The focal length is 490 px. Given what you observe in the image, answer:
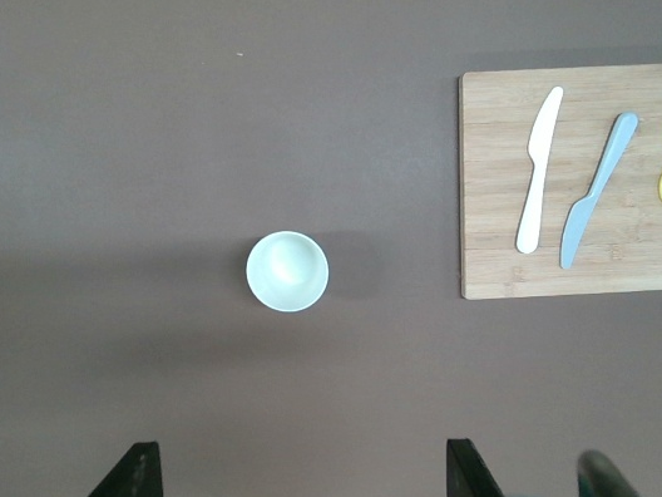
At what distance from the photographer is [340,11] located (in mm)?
509

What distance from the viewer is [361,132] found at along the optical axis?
0.522 metres

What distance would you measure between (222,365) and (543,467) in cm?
39.8

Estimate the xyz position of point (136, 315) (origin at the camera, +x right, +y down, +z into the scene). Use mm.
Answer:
(-217, 75, 537)

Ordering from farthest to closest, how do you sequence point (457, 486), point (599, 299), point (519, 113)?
point (599, 299)
point (519, 113)
point (457, 486)

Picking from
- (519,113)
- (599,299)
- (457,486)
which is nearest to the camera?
(457,486)

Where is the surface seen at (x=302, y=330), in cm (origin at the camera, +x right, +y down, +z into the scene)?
(-3.1, 9.2, 54.2)

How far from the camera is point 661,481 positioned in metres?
0.565

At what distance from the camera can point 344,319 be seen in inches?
21.30

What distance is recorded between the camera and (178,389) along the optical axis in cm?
54.6

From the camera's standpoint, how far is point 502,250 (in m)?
0.520

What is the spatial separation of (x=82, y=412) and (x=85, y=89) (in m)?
0.356

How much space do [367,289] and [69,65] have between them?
391 mm

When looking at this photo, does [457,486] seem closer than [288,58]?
Yes

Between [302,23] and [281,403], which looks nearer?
[302,23]

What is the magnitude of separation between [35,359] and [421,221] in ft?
1.506

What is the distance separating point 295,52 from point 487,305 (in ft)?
1.126

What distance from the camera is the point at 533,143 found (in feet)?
1.666

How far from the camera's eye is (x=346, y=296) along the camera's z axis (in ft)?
1.766

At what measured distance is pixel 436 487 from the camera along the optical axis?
0.562m

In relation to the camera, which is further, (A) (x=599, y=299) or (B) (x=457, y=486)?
(A) (x=599, y=299)

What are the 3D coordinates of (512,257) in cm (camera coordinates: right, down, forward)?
(19.6, 1.0, 52.1)

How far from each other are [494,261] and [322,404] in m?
0.250
